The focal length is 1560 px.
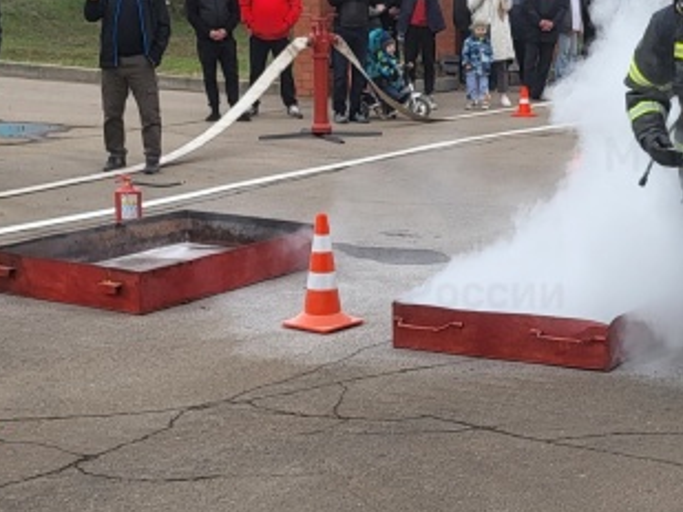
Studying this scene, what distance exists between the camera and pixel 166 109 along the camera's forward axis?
20224 millimetres

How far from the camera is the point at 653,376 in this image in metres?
6.90

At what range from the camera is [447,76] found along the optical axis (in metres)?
24.4

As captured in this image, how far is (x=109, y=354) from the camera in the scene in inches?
296

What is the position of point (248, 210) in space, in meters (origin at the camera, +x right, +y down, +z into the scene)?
(-0.71, -0.35, 12.17)

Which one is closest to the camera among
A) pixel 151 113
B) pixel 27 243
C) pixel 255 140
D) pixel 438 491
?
pixel 438 491

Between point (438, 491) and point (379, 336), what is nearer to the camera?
point (438, 491)

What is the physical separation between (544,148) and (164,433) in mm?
10566

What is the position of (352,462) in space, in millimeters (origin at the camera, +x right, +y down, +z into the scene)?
(43, 762, 5777)

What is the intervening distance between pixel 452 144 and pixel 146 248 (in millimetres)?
7030

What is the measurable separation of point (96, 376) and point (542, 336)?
203cm

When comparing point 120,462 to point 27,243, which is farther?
point 27,243

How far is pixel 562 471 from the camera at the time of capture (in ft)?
18.4

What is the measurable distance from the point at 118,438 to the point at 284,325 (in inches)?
78.5

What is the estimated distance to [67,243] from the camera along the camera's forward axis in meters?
9.37

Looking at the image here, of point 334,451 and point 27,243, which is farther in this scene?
point 27,243

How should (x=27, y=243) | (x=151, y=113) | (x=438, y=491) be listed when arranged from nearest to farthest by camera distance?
(x=438, y=491), (x=27, y=243), (x=151, y=113)

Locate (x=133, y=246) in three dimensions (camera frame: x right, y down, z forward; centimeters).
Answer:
(-127, -6, 979)

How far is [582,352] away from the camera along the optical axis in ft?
23.0

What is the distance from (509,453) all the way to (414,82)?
54.3 ft

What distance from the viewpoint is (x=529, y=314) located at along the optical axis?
7184 mm

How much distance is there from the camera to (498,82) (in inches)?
862

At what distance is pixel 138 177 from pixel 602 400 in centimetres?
793
